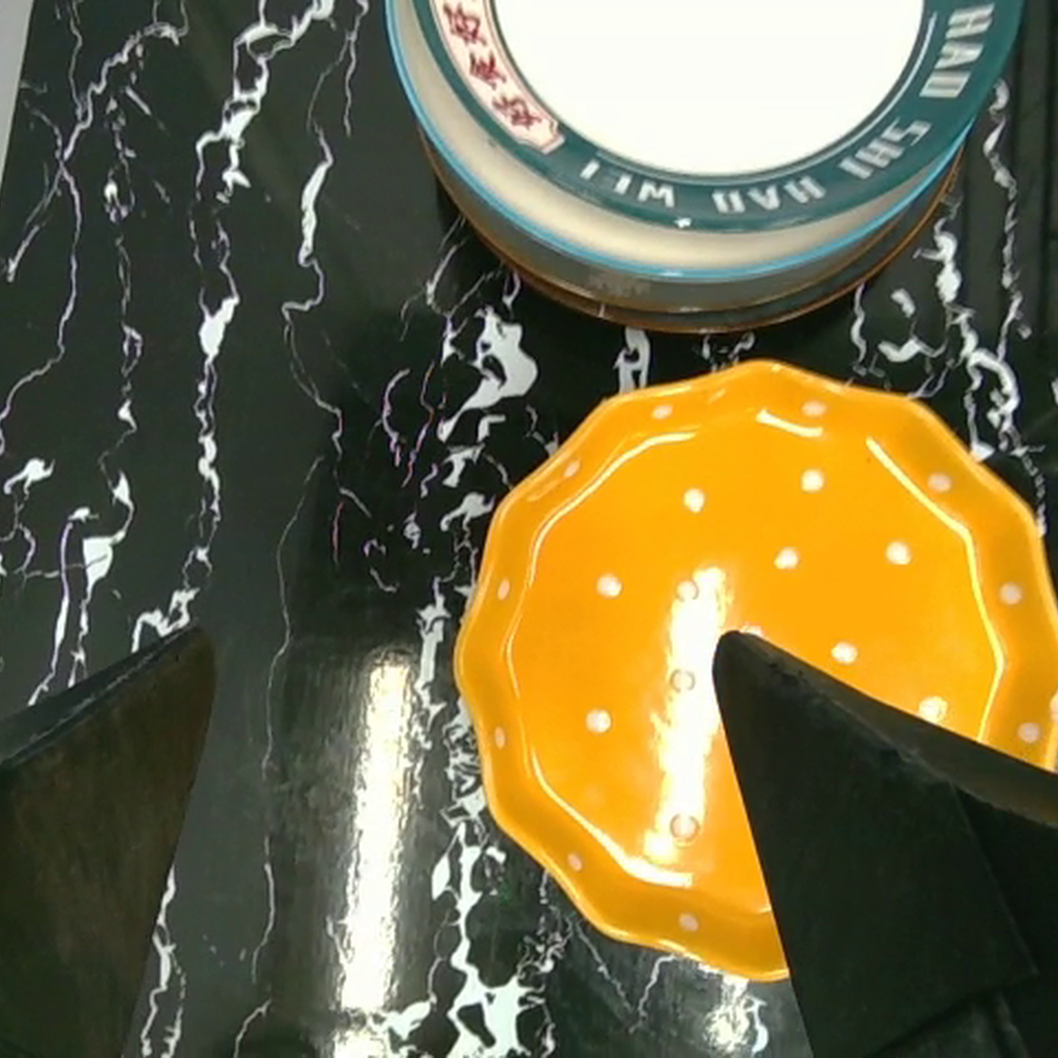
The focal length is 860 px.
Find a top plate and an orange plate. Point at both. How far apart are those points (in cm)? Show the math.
Top plate: pixel (715, 115), depth ≈ 28.2 cm
Orange plate: pixel (799, 508), depth ≈ 29.0 cm
Offset in the image plane ≈ 13.3 cm
Depth offset = 29.0 - 28.2 = 0.8 cm
Total distance = sqrt(offset in the image plane^2 + depth offset^2) = sqrt(13.3^2 + 0.8^2) = 13.3 cm
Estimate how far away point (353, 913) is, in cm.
33.0
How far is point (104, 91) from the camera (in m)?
0.390
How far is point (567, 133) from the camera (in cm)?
27.8
